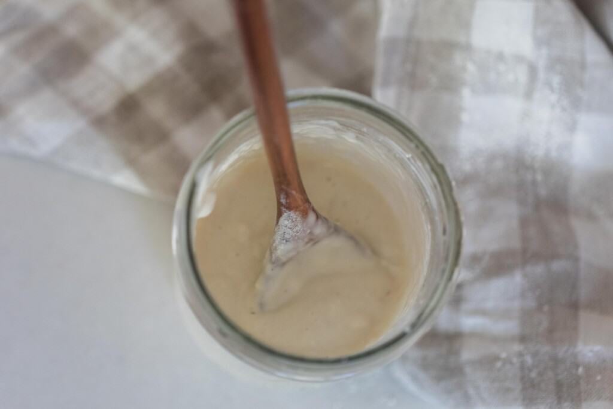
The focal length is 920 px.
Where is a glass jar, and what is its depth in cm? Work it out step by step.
Pixel: (433, 203)
Opposite edges: (217, 360), (413, 130)
Apparent span = √((413 - 217)² + (360 - 130)²) = 302 px
Actual span ≈ 8.9 cm
Distance from the camera = focal length · actual span / apparent span = 920 · 8.9 / 302 = 27.1 cm
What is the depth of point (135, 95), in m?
0.361
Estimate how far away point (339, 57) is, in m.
0.372
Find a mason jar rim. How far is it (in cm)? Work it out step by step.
Pixel: (290, 360)
Opposite edges: (228, 350), (415, 132)
Apparent span = √((415 - 228)² + (350 - 132)²) = 287 px
Actual span ≈ 8.2 cm
Distance from the camera = focal length · actual span / apparent span = 920 · 8.2 / 287 = 26.3 cm
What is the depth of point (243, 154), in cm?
29.5
